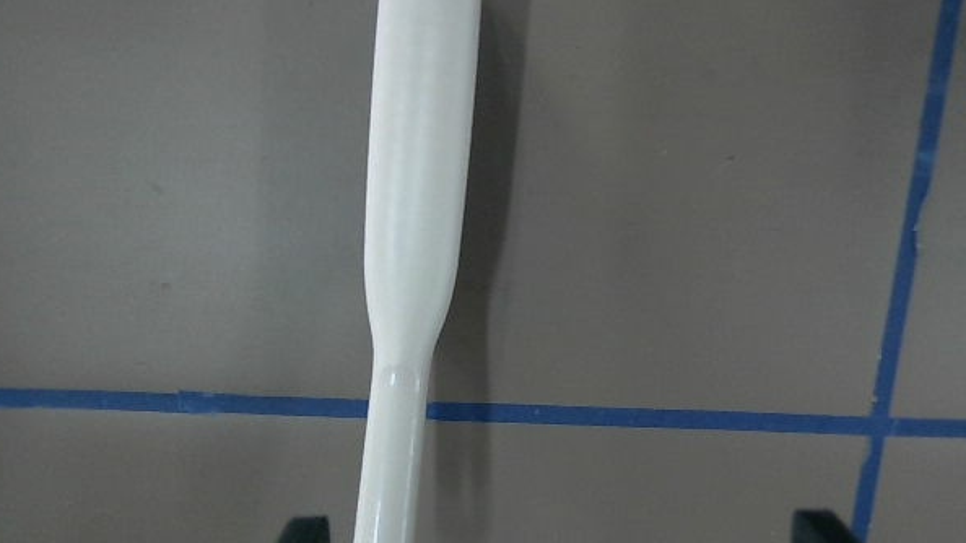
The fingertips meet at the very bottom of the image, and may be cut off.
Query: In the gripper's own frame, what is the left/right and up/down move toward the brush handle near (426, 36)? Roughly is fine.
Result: It's 0.05 m left and 0.14 m up in the gripper's frame.
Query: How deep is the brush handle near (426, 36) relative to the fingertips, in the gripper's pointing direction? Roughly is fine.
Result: 0.18 m ahead.
